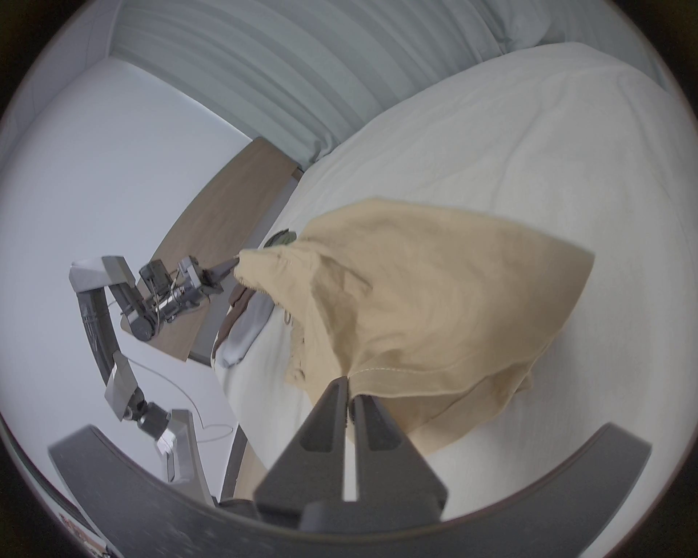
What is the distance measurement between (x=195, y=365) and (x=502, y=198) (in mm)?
1243

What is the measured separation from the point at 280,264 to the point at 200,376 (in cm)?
97.4

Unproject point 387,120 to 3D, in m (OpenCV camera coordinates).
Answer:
(0.177, -0.718, 0.684)

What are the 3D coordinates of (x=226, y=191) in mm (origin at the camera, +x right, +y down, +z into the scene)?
(-739, -530, 955)

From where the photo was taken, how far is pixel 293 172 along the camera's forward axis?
1.302m

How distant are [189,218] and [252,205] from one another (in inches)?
15.25

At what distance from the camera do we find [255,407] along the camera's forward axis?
313 mm

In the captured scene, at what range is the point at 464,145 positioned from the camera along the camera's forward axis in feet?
0.824

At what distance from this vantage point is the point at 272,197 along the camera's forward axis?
3.804 feet

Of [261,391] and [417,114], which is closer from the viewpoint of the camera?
[261,391]

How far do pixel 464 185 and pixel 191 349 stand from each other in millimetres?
1194

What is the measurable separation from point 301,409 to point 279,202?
1.280 m

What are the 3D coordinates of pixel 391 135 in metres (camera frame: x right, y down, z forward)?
(0.143, -0.477, 0.523)

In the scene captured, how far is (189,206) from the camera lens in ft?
2.672

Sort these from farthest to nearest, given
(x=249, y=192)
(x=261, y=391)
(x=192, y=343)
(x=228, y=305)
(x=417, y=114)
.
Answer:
(x=249, y=192), (x=228, y=305), (x=192, y=343), (x=417, y=114), (x=261, y=391)

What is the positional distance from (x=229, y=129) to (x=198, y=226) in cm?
85.7

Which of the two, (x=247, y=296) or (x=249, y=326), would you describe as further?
(x=247, y=296)

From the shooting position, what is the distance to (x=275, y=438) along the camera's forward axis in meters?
0.235

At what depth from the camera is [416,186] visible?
291 mm

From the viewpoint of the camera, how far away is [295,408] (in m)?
0.241

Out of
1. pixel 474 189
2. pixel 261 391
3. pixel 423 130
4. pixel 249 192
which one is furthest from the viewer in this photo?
pixel 249 192

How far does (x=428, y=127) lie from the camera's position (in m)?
0.376

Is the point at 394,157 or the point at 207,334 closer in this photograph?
the point at 394,157
